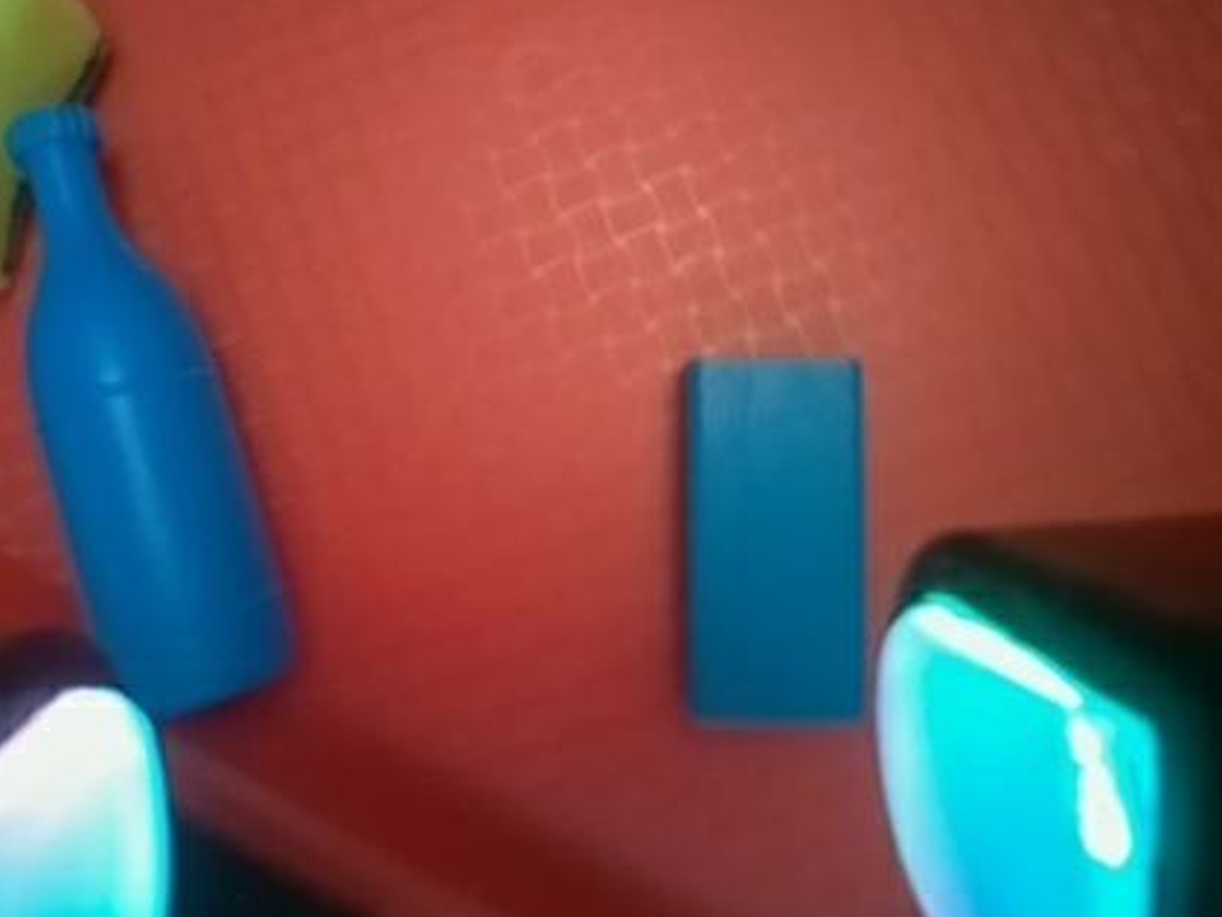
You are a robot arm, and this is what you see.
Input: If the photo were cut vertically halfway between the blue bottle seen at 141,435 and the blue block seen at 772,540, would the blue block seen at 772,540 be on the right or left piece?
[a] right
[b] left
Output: [a]
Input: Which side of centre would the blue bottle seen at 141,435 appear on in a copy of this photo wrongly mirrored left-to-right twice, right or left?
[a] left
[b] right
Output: [a]
